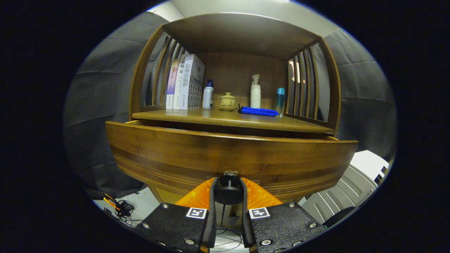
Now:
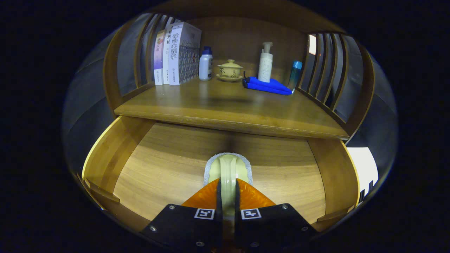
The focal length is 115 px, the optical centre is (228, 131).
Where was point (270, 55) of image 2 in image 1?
[259, 86]
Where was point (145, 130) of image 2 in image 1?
hidden
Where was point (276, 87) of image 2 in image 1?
[264, 110]
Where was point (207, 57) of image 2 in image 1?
[209, 89]
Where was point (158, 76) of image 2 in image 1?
[170, 100]
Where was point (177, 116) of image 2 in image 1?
[190, 118]
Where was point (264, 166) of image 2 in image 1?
hidden
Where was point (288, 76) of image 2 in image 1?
[275, 104]
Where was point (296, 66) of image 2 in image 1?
[279, 92]
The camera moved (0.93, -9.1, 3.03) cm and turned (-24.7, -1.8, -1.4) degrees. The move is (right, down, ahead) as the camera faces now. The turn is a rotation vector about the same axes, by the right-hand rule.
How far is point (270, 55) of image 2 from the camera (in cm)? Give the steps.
Same point in image 1: (259, 86)
Lens distortion: too large to triangulate
Estimated depth ~ 27.9 cm
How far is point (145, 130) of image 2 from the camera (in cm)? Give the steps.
Same point in image 1: hidden, so can't triangulate
Estimated depth ~ 25.7 cm
